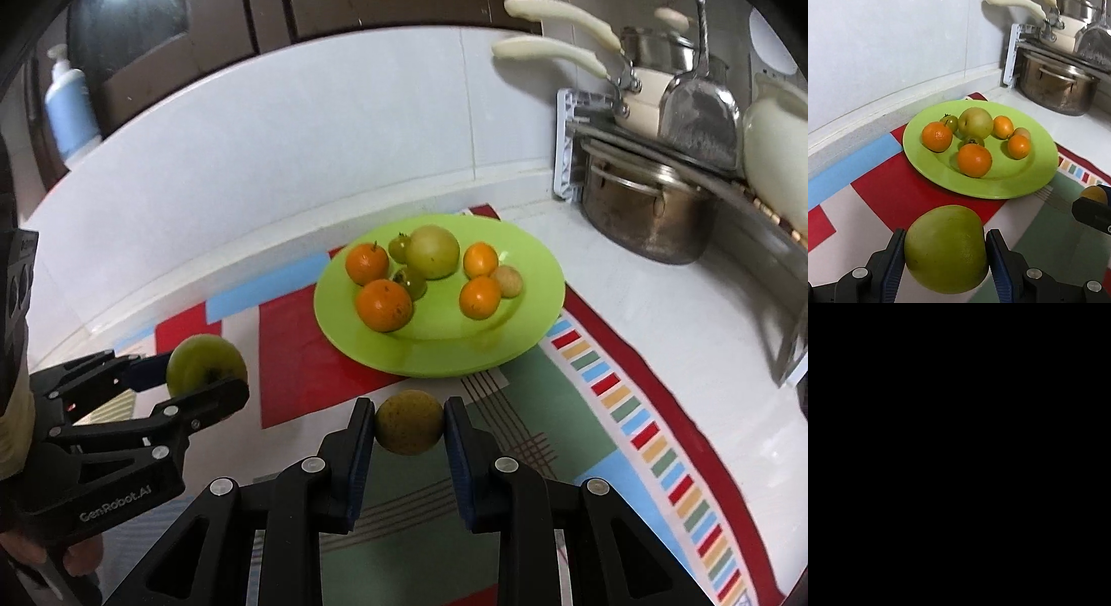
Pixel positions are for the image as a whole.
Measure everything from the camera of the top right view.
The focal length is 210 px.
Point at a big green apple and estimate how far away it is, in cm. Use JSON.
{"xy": [947, 247], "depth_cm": 9.2}
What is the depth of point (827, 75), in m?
0.194
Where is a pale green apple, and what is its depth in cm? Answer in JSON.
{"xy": [975, 123], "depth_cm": 26.9}
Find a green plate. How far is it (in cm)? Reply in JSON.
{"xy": [1031, 181], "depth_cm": 23.6}
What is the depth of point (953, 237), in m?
0.094
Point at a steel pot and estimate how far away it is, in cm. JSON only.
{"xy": [1055, 87], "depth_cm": 36.1}
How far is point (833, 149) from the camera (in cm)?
24.1
